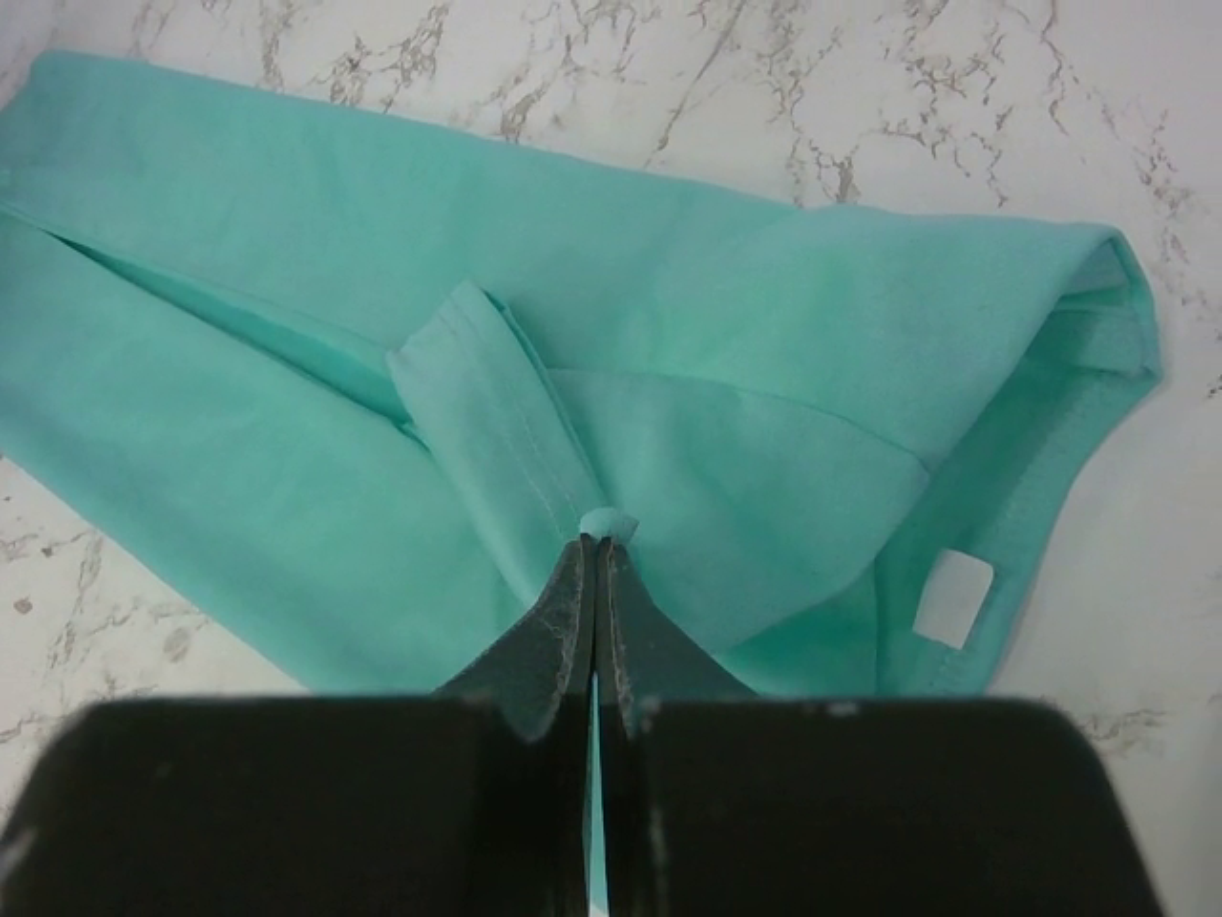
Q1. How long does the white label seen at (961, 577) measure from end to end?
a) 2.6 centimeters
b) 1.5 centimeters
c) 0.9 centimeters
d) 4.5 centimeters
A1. a

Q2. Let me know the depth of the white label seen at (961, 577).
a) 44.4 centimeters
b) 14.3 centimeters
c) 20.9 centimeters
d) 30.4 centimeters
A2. c

